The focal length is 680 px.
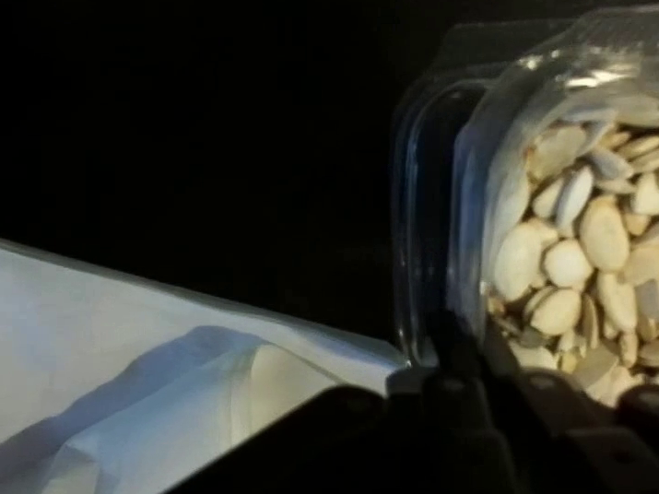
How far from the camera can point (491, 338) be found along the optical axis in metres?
0.15

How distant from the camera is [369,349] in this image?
9.54 inches

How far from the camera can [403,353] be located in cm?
23.8

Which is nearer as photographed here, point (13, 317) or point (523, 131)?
point (523, 131)

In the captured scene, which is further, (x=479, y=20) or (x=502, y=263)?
(x=479, y=20)

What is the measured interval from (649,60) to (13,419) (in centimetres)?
24.1

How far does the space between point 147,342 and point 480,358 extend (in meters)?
0.14

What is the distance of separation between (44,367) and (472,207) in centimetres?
17.0

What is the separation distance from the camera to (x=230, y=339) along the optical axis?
9.44 inches

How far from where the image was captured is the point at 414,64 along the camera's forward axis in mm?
214

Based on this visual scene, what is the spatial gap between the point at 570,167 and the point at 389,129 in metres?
0.07

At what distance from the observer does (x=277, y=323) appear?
0.24 metres

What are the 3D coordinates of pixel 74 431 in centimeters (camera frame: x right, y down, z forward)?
(-9.6, 7.0, 25.4)

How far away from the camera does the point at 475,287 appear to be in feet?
0.56

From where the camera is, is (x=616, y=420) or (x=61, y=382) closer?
(x=616, y=420)

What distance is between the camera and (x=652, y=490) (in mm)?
88

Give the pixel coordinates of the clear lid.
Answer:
(423, 168)

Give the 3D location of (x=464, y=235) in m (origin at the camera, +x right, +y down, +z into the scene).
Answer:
(0.034, -0.003, 0.168)
